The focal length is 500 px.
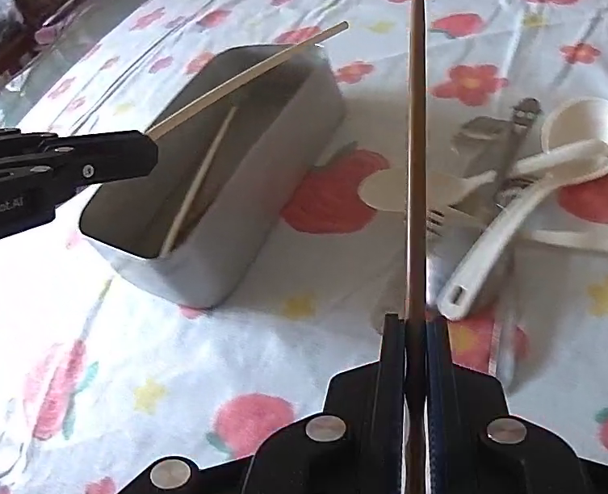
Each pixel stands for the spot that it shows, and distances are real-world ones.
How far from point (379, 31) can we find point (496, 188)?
0.827ft

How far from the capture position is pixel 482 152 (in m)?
0.30

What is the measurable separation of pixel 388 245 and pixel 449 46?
0.22m

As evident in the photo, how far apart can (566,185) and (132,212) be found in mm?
308

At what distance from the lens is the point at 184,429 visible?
26.5 cm

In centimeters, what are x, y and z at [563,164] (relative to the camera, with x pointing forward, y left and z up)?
(26.2, -15.2, 4.8)

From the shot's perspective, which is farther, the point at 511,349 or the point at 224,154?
the point at 224,154

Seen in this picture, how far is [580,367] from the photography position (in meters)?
0.20

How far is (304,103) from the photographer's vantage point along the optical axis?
332mm

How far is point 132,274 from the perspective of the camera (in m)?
0.32

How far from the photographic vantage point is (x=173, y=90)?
52.0 cm

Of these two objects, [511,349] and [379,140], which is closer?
[511,349]

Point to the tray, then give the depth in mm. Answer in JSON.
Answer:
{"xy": [289, 134], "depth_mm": 327}

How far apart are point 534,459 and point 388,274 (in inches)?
8.29

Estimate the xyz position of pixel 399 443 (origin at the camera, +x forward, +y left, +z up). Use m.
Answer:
(0.082, -0.015, -0.035)

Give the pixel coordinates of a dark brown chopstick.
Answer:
(416,118)

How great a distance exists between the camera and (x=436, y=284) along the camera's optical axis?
0.854ft

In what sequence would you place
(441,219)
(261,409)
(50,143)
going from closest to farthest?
(50,143) → (261,409) → (441,219)

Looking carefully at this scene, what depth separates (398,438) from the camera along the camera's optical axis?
82 mm
